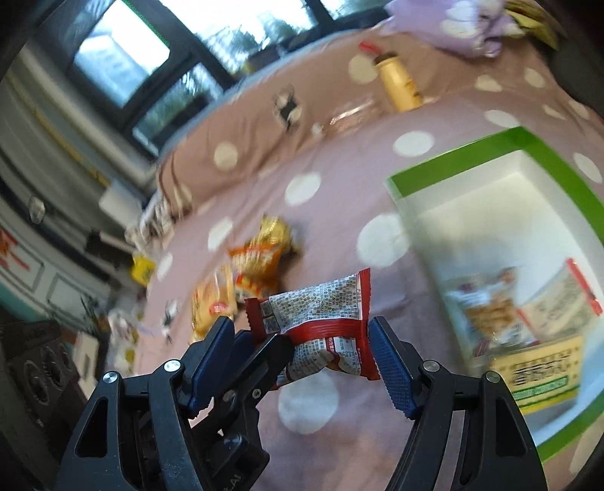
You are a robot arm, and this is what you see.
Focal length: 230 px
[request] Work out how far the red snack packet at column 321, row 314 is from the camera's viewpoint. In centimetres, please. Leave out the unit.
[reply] 13.3
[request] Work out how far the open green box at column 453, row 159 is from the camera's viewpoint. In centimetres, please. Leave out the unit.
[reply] 18.7
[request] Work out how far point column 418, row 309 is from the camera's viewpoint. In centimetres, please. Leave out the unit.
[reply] 19.7
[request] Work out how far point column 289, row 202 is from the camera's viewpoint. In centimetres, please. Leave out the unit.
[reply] 38.9
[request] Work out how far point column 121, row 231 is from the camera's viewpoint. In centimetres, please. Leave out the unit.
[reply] 112.3
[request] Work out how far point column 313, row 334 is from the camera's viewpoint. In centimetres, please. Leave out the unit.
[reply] 12.8
